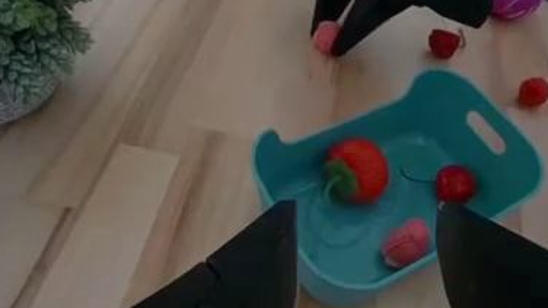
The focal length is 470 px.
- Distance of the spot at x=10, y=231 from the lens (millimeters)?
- 280 millimeters
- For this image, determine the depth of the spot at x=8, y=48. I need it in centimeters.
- 25.7 centimeters
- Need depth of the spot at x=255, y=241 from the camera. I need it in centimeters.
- 8.4 centimeters
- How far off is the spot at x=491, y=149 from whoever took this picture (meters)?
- 0.281 meters
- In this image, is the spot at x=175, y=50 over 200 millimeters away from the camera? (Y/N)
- Y
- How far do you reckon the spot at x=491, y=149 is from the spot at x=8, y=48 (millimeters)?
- 278 millimeters
